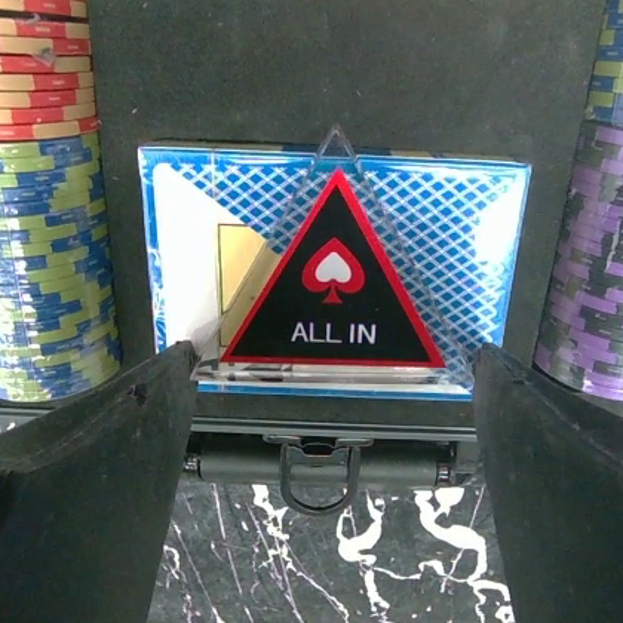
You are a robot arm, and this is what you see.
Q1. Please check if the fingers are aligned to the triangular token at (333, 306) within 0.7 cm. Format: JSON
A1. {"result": false}

